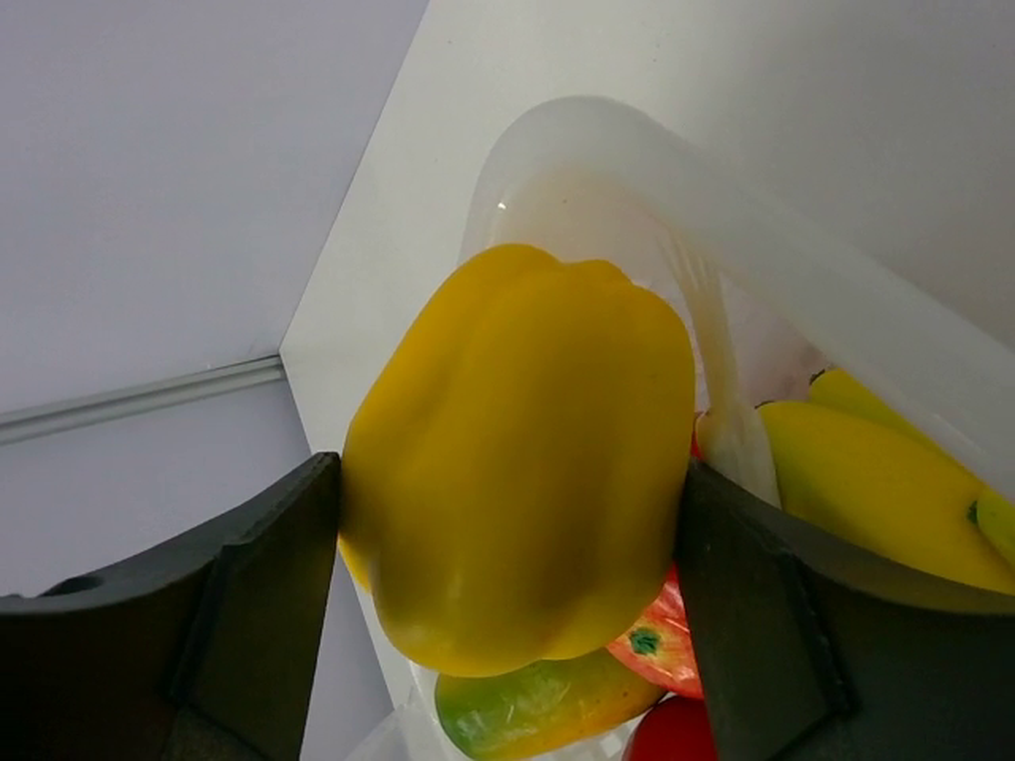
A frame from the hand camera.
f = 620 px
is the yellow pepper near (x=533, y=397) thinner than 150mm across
yes
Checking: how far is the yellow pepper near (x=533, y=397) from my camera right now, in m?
0.11
